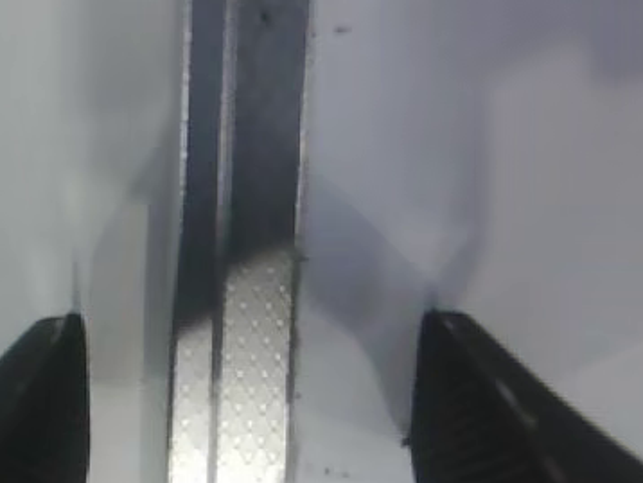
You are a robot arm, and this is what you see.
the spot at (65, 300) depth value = 4.9 inches
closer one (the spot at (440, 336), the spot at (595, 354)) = the spot at (440, 336)
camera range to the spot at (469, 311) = 5.3 inches
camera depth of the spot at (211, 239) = 4.9 inches
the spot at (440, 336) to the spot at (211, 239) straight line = 1.4 inches
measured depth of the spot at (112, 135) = 4.7 inches
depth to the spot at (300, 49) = 4.7 inches
